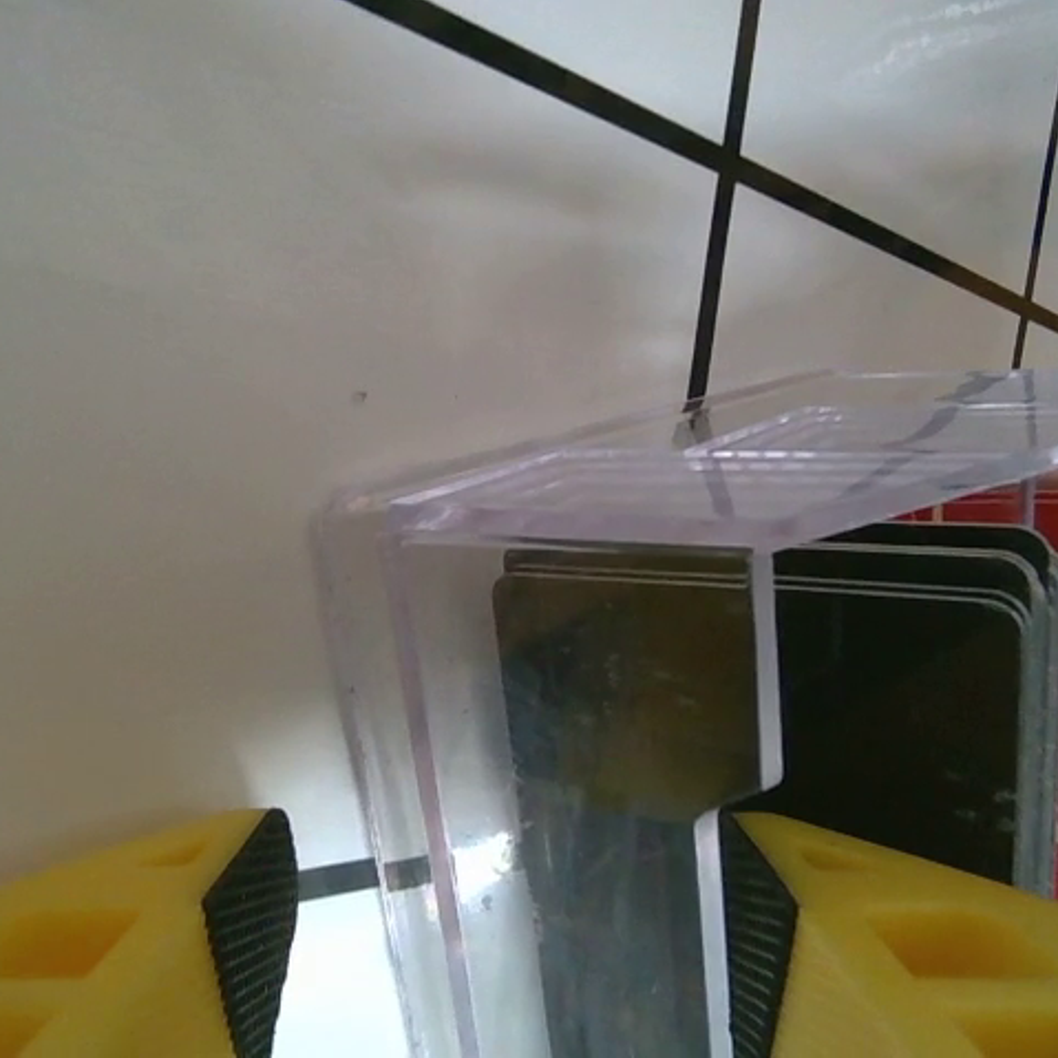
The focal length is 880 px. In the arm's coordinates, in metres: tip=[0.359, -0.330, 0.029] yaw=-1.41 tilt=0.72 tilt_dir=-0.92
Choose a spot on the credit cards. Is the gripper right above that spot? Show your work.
Credit cards: at (935, 685)
Where the gripper would land: (406, 789)
Offset right in the picture ≈ 0.024 m
Offset up in the picture ≈ 0.022 m
Picture right, in the arm's axes = (cos(yaw), sin(yaw)) = (cos(-1.41), sin(-1.41)) = (0.160, -0.987)
Picture up, in the arm's axes = (-sin(yaw), cos(yaw)) = (0.987, 0.160)
Move = offset right · picture right + offset up · picture up = 0.024 · (0.160, -0.987) + 0.022 · (0.987, 0.160) = (0.026, -0.020) m
Target = tip + move = (0.359, -0.330) + (0.026, -0.020) = (0.385, -0.350) m
Length of the move = √(0.026² + (-0.020)²) = 0.033 m
Lined up (within 0.02 m)? 0.033 ≥ 0.02, so no
